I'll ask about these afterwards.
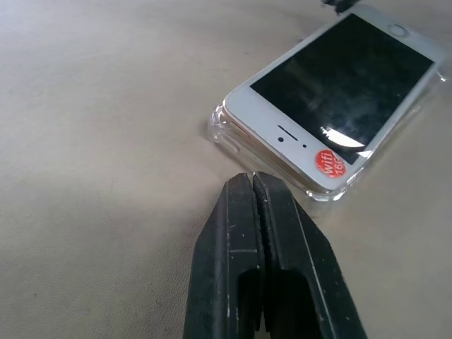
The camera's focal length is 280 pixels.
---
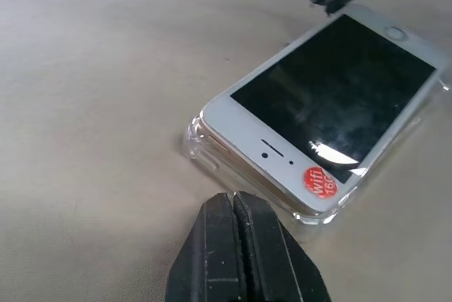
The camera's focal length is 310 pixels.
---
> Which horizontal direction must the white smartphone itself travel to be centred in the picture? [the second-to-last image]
left
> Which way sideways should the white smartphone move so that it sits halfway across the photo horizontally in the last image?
left
